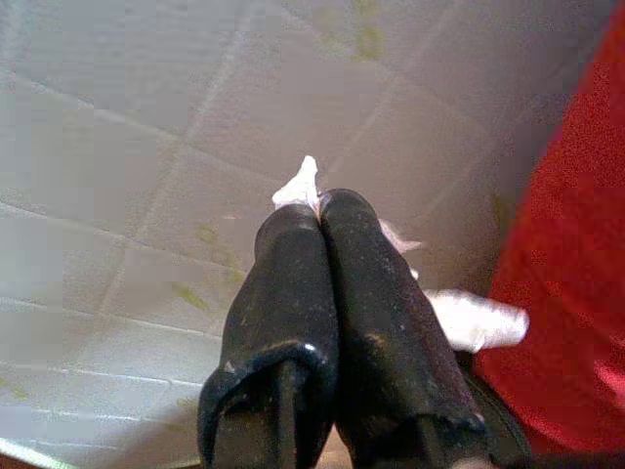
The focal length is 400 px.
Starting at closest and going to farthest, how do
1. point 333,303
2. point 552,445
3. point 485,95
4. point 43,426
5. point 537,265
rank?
point 333,303 → point 537,265 → point 485,95 → point 552,445 → point 43,426

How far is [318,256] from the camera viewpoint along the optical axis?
0.219 feet

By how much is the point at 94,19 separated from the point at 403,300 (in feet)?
0.736

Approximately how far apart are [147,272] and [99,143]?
0.391 feet

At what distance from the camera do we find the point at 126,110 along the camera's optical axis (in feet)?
0.771

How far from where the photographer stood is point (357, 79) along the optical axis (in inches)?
9.48

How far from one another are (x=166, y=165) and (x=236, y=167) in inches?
1.83

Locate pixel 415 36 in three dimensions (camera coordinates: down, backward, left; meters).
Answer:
(-0.115, -0.228, -0.063)

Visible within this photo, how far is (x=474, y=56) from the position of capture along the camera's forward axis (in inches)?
9.43

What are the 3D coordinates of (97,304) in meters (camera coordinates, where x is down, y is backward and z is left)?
(0.064, -0.343, 0.185)

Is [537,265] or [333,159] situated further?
[333,159]

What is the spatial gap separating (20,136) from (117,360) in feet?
0.824

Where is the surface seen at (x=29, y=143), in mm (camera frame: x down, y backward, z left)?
(-55, -241, 171)

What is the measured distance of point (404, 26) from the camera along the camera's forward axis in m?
0.224

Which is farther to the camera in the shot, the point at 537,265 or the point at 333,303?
the point at 537,265

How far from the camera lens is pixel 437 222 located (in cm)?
32.8

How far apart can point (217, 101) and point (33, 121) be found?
0.109 metres

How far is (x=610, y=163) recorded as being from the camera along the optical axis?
161mm

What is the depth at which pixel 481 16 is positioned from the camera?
0.738ft

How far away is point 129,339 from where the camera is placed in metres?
0.381

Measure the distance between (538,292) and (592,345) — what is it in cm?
4.1

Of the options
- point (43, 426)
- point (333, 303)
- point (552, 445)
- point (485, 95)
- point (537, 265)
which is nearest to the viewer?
point (333, 303)
